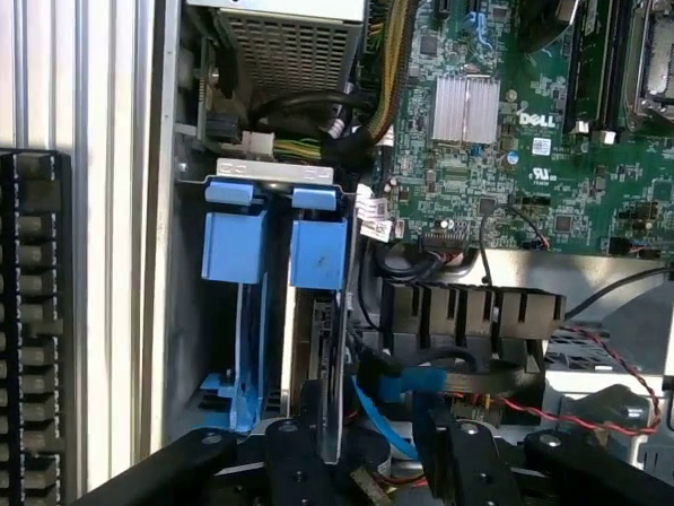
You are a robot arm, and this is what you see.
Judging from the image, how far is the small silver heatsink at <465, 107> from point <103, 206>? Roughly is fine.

27 cm.

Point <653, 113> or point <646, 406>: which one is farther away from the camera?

Point <653, 113>.

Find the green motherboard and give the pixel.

<539, 151>

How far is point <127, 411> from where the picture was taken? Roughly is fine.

33 cm.

